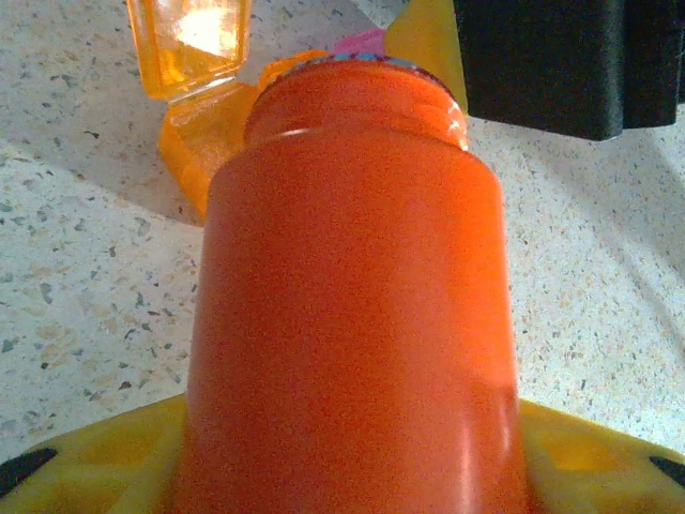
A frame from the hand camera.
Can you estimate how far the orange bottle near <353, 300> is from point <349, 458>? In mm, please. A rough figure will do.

18

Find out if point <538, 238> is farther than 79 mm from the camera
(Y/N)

Y

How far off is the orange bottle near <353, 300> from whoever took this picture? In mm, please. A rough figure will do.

50

